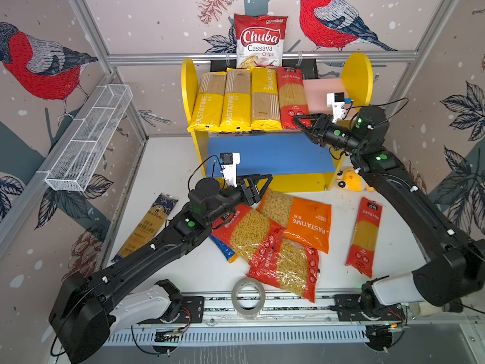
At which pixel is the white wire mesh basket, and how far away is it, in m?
(103, 117), 0.869 m
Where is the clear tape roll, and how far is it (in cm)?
(252, 280), 76.4 cm
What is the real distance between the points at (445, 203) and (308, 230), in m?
0.47
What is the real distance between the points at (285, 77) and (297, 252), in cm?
58.6
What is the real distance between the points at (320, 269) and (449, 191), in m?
0.51
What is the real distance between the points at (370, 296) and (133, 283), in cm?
60.1
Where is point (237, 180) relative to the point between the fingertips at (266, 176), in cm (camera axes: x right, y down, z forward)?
-7.8, 0.5, -5.3
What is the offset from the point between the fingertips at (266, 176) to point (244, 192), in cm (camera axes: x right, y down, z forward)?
-6.1, 3.3, -8.5
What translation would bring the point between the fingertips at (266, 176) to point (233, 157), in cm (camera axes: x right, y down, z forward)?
-9.0, -5.5, -5.6
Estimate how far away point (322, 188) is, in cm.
102.8
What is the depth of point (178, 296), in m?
0.66
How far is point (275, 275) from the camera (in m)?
0.77
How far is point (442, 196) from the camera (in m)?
0.85
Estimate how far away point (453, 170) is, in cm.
79.9
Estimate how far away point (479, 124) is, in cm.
70.2
